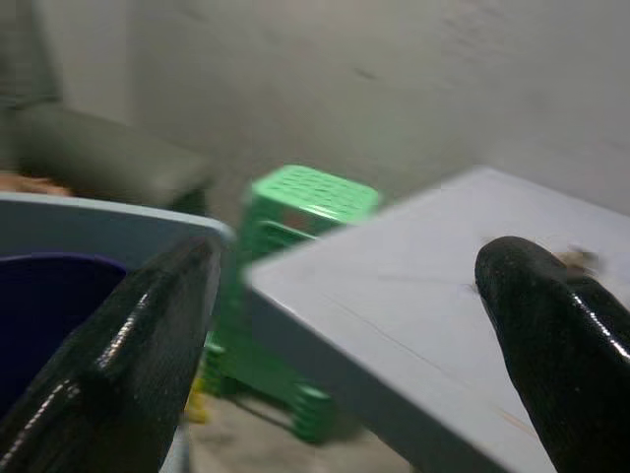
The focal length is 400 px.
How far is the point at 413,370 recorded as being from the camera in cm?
23.7

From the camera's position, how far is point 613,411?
6.0 centimetres

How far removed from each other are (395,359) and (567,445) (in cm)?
17.5

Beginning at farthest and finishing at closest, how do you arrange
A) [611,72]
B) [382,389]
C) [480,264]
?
[611,72], [382,389], [480,264]

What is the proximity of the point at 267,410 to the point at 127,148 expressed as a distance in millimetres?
737

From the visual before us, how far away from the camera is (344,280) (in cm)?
30.6

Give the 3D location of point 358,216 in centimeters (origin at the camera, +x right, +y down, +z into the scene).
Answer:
(9.8, -3.0, 83.4)

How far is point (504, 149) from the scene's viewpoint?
2.865 feet

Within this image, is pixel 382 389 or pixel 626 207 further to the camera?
pixel 626 207

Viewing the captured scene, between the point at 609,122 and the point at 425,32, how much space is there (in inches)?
16.59

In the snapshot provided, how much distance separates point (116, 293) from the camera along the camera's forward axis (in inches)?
2.75

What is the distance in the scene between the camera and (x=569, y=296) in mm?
69

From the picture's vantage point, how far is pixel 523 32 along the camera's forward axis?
0.815 metres

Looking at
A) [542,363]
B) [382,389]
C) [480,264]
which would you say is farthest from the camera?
[382,389]

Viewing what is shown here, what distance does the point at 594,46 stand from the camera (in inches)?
30.92

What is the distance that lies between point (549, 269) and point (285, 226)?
2.524ft

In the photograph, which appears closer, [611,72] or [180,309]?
[180,309]

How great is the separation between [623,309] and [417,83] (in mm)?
954

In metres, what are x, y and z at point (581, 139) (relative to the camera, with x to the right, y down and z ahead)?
(0.555, -0.187, 0.819)

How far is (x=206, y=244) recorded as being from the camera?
9.3 centimetres

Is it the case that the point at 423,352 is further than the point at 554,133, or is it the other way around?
the point at 554,133

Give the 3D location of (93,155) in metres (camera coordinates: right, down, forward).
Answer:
(-0.499, -0.173, 0.920)

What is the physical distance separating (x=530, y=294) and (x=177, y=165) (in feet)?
2.973
